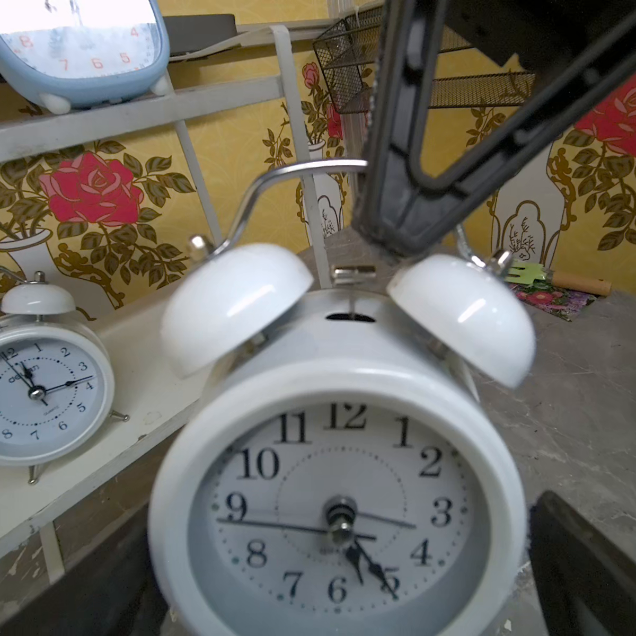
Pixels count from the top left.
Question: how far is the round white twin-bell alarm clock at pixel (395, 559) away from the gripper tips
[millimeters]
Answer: 23 millimeters away.

